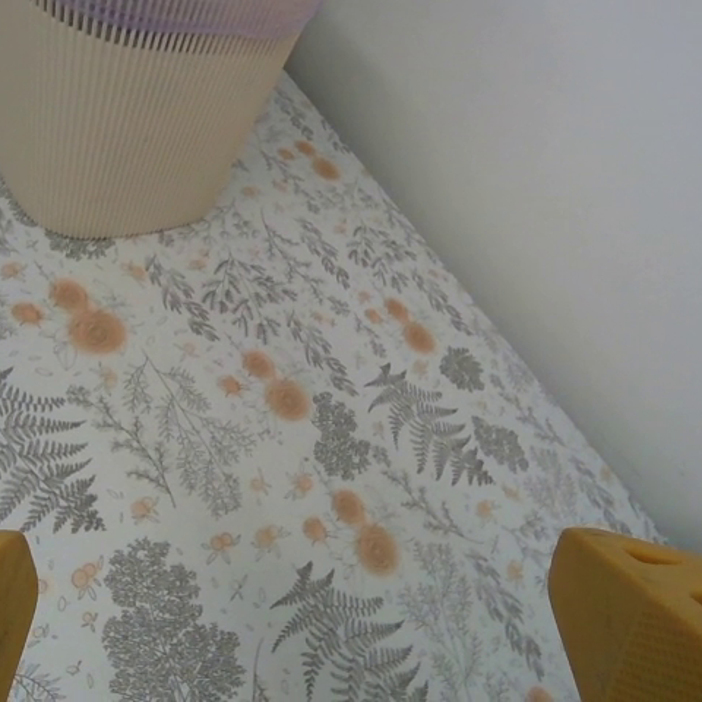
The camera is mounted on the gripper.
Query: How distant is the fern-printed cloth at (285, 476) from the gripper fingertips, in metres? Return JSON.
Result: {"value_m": 0.387}
